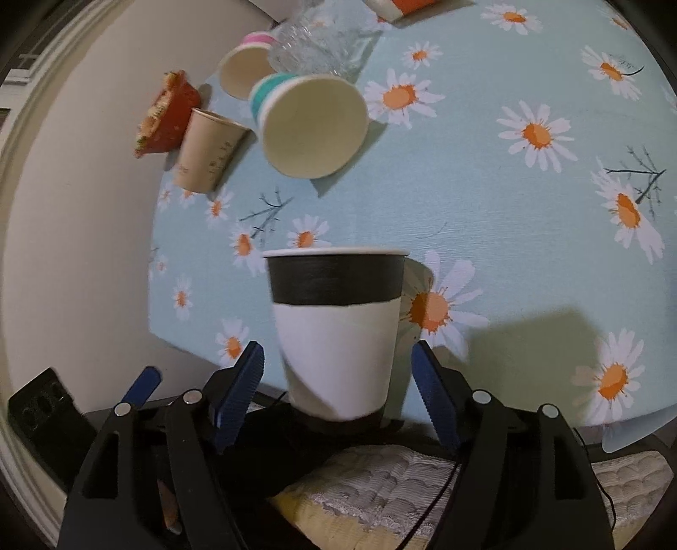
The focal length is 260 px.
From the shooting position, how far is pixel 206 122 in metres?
0.201

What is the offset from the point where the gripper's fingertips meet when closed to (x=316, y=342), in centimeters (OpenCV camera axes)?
(-0.9, -1.0, -2.1)

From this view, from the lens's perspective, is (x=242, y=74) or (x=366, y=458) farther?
(x=366, y=458)

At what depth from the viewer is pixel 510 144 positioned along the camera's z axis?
0.378ft

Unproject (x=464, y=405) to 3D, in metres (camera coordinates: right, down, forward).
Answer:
(0.043, 0.041, 0.072)

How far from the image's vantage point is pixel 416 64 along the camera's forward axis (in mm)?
147

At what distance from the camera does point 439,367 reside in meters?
0.092

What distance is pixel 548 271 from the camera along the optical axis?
10.5cm

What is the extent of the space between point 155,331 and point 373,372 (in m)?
0.416

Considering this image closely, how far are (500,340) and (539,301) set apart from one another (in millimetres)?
31

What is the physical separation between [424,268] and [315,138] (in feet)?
0.349

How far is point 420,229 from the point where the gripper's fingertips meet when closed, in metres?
0.086

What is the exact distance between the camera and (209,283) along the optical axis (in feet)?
0.870

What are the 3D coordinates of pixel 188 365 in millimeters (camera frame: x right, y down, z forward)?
(-484, 277, 724)

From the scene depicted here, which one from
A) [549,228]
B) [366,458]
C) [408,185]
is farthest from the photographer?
[366,458]

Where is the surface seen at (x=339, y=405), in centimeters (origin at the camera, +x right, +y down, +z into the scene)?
(0.2, 5.8, 11.2)

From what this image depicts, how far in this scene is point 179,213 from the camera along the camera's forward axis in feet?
1.077

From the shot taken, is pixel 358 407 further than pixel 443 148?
No

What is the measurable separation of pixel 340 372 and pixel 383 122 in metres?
0.168

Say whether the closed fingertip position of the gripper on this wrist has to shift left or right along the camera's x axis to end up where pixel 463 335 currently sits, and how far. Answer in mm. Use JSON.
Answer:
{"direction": "right", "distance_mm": 71}

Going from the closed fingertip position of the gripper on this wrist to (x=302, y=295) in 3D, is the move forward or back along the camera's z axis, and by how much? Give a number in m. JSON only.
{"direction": "back", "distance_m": 0.024}

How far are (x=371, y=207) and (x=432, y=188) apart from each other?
0.043 m

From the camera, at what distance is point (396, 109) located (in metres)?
0.157

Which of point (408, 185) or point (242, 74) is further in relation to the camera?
point (242, 74)

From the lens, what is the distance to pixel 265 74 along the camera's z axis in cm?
20.5

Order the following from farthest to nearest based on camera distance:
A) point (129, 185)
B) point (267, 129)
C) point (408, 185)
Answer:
1. point (129, 185)
2. point (408, 185)
3. point (267, 129)

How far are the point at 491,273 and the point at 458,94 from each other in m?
0.126
